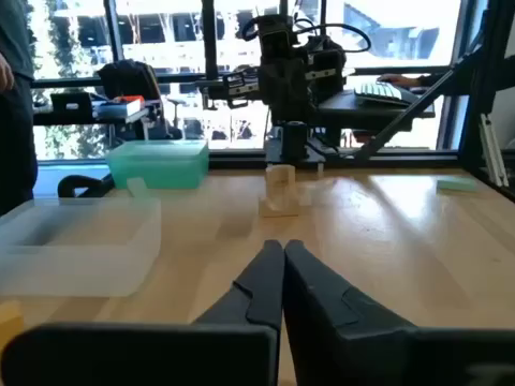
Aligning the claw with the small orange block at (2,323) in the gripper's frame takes 232 mm to the left and 156 mm down.
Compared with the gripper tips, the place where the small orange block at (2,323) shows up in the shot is lower.
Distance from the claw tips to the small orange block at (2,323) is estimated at 319 mm.
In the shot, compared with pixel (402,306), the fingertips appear higher.
